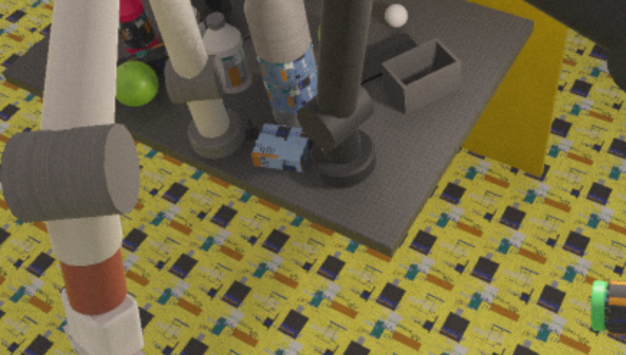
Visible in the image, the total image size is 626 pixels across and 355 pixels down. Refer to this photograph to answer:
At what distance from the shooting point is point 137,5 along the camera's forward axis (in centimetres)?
130.4

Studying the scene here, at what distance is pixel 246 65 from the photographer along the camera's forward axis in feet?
4.10

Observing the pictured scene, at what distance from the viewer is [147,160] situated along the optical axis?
2196 mm

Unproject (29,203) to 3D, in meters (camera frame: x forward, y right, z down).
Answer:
(0.521, -0.198, 0.018)

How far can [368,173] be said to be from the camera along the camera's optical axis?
1.11 meters

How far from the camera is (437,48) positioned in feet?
3.96

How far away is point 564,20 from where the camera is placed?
0.67 m

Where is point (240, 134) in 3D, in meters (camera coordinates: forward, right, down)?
(1.181, -0.118, -0.071)

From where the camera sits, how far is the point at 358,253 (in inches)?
74.29

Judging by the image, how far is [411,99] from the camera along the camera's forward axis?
3.823 feet

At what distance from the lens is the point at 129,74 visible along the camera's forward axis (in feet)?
4.05

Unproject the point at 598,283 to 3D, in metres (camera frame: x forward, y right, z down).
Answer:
(0.797, 0.330, 0.123)
